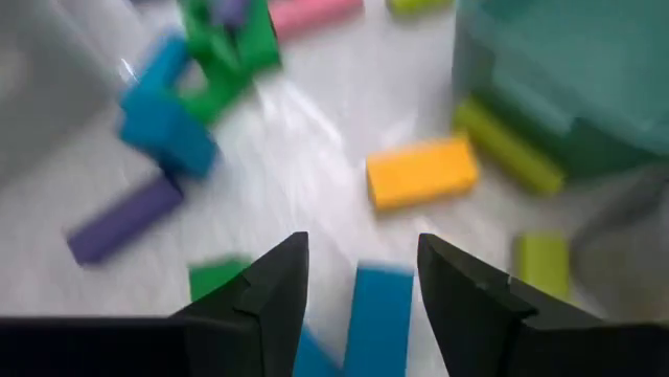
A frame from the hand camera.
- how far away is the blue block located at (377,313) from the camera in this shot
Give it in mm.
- I'd say 174mm.
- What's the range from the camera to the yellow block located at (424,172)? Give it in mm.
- 194mm or so.
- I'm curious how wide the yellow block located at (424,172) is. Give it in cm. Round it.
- Something like 3cm.
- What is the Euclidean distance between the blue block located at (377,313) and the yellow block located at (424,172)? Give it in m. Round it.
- Straight line: 0.08m.
